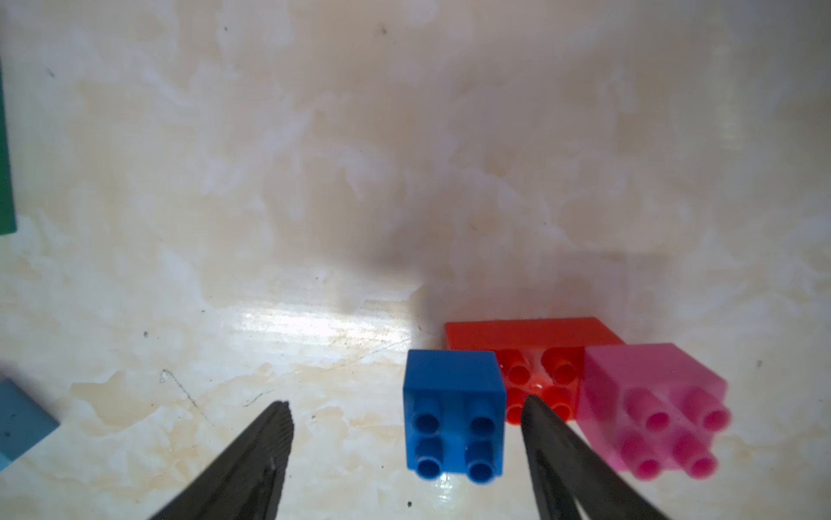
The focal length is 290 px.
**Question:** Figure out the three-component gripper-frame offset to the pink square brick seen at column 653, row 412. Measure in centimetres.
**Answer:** 7.0 centimetres to the right, 1.3 centimetres up and 0.7 centimetres back

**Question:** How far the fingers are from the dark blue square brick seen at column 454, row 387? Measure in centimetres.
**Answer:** 1.9 centimetres

